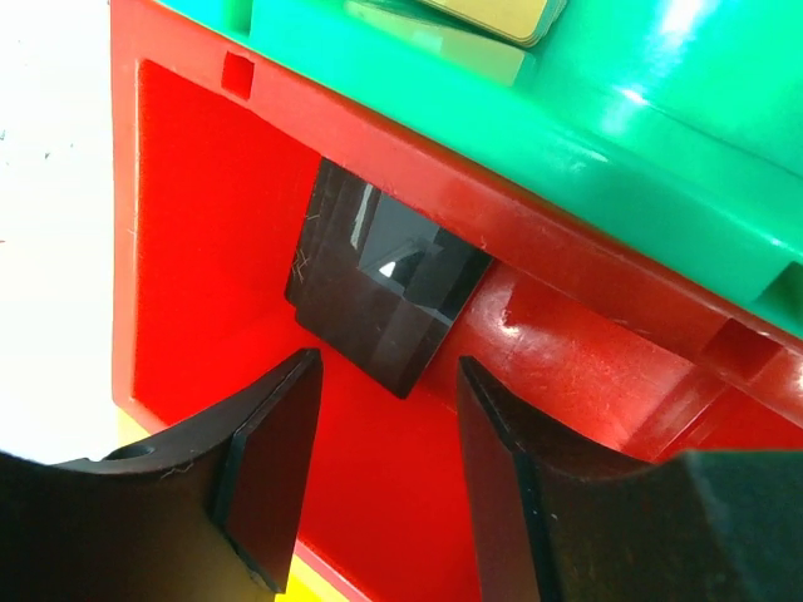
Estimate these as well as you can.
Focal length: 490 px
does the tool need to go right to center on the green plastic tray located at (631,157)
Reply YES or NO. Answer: YES
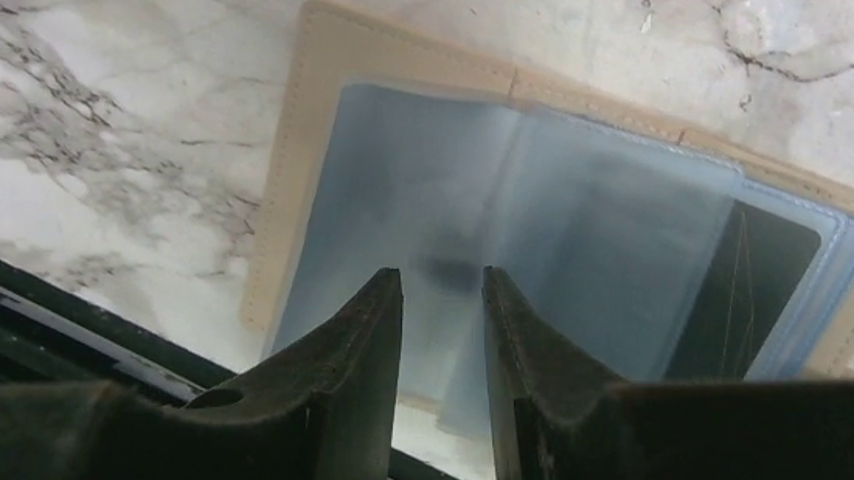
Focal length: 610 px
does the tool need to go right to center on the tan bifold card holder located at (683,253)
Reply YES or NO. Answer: YES
